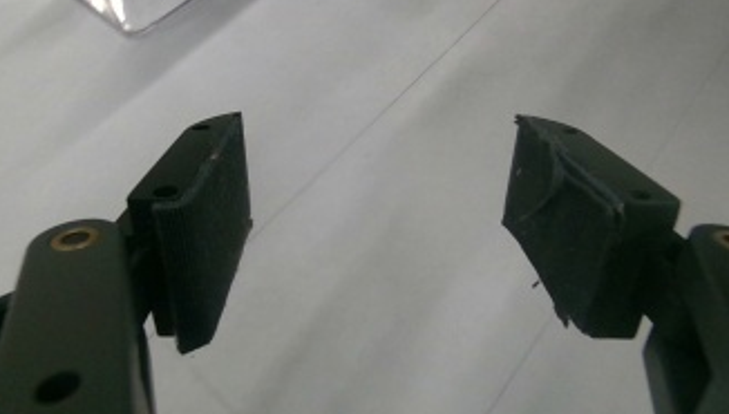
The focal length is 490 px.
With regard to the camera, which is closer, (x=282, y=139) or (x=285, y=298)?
(x=285, y=298)

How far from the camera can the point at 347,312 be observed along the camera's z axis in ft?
0.516

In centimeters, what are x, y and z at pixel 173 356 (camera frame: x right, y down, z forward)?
(-5.9, 4.6, 14.9)

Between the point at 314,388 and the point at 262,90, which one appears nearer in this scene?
the point at 314,388

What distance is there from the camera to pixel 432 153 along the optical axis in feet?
0.605

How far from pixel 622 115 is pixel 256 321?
160 millimetres

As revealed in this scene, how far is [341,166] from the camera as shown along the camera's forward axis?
0.182 m

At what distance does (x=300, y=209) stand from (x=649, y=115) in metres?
0.142

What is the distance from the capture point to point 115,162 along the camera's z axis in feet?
0.594

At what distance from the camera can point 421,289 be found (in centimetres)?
16.0

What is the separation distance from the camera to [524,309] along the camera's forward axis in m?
0.157

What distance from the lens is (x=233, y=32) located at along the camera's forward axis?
21.2 centimetres

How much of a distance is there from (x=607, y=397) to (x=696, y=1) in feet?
0.626

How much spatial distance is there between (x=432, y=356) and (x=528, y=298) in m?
0.037

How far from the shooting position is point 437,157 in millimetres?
184

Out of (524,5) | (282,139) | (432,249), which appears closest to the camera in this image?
(432,249)

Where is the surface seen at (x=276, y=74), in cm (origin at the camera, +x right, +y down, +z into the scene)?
(-3.7, -5.5, 20.1)

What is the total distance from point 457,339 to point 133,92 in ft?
0.521

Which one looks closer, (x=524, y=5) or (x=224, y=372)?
(x=224, y=372)

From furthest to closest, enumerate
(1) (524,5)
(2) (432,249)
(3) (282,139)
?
(1) (524,5)
(3) (282,139)
(2) (432,249)

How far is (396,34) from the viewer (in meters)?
0.212

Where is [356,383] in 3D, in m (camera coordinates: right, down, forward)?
(-0.002, 0.053, 0.147)

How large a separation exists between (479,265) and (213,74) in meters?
0.132
